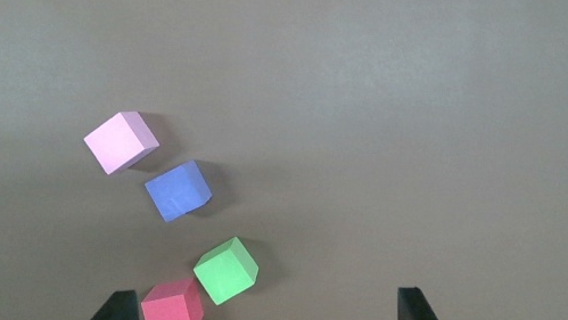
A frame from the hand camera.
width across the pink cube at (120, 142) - 3.2 in.
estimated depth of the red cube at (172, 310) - 23.3 in.
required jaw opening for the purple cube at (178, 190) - 2.8 in.
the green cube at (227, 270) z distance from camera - 23.0 in.
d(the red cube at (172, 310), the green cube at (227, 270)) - 3.7 in.
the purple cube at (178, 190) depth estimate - 22.9 in.
